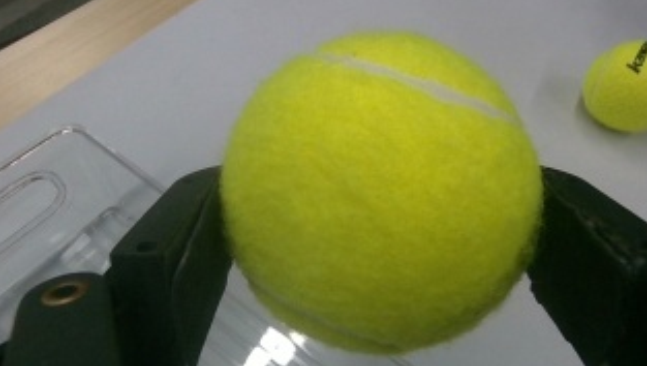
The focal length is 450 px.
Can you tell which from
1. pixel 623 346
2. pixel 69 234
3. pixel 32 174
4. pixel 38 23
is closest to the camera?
pixel 623 346

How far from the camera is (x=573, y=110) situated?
13.94 inches

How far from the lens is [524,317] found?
0.26 meters

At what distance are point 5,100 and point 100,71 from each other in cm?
8.2

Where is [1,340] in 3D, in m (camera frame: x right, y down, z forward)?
(-0.165, 0.081, 0.234)

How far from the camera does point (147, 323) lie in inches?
2.72

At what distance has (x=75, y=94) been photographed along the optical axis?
0.33 m

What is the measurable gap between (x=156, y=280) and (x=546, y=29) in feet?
1.47

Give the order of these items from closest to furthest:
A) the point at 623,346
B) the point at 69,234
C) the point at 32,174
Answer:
the point at 623,346
the point at 32,174
the point at 69,234

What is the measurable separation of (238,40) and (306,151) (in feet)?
1.08

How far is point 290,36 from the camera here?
15.04 inches

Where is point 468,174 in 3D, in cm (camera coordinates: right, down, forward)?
(2.4, -0.1, 7.4)

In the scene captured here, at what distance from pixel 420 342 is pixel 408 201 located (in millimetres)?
28

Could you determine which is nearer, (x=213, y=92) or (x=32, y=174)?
(x=32, y=174)

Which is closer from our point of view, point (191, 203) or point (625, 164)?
point (191, 203)

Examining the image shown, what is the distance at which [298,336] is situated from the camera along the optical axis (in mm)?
243

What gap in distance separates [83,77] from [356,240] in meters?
0.34

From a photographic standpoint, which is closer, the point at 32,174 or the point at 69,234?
the point at 32,174

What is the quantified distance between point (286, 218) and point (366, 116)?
0.87 inches

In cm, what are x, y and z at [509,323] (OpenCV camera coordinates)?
(10.6, 8.0, 25.5)

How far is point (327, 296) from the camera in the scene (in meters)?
0.08

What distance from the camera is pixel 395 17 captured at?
0.41 m

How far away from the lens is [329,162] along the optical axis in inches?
2.91
